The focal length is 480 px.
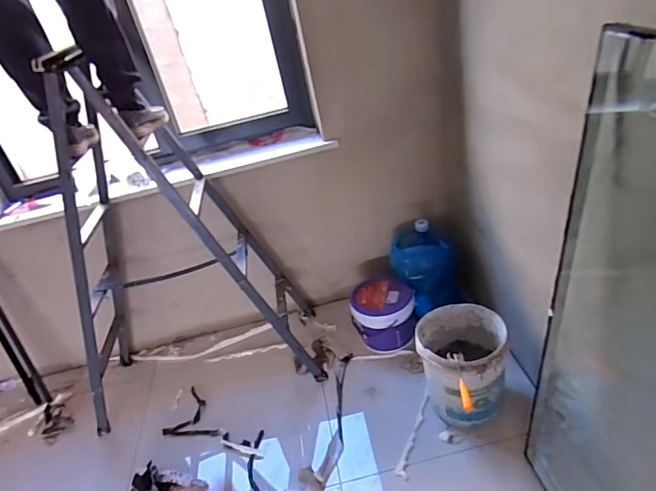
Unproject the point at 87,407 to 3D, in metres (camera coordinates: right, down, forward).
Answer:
(-1.043, 0.703, 2.079)

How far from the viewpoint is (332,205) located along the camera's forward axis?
7.591 ft

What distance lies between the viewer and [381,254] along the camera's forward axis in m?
2.319

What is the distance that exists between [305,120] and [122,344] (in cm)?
134.6

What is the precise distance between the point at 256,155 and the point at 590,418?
5.045 feet

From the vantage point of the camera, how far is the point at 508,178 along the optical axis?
1545 mm

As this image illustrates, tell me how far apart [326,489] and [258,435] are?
1.142 feet

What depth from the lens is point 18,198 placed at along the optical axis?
207.5 cm

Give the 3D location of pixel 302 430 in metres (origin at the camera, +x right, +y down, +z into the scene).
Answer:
(-0.100, 0.710, 1.838)

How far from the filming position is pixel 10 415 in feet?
6.967

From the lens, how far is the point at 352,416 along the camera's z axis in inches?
71.29

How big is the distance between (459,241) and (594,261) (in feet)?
2.852

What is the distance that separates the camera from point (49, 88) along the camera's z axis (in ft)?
4.471

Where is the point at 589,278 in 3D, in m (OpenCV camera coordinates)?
(0.746, 0.095, 1.366)

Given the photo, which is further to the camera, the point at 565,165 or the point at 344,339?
the point at 344,339

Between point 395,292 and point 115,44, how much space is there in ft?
4.557

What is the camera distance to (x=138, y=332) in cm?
226.8

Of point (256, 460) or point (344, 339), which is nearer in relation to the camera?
point (256, 460)

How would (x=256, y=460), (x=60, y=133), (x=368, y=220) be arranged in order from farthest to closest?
(x=368, y=220) → (x=256, y=460) → (x=60, y=133)

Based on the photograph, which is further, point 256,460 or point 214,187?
point 214,187

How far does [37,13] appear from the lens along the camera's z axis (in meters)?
1.404

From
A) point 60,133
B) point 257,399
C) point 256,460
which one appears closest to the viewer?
point 60,133

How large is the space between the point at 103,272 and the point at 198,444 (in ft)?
2.563
